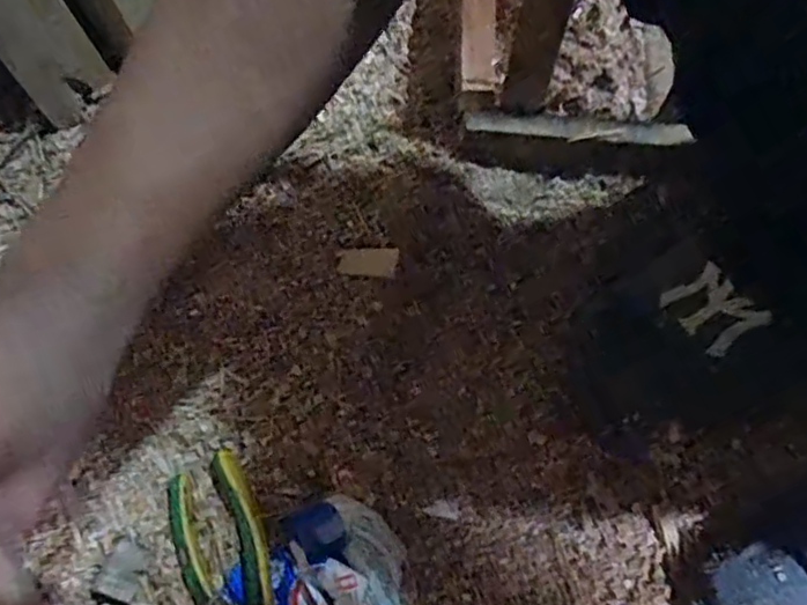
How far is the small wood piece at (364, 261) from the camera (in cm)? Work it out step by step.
Edges: (337, 262), (399, 262)
True size: about 4.0 cm
Size in pixels = 399 - 337 = 62 px
Focal length: about 710 px
Distance = focal length * true size / size in pixels = 710 * 4.0 / 62 = 45.8 cm
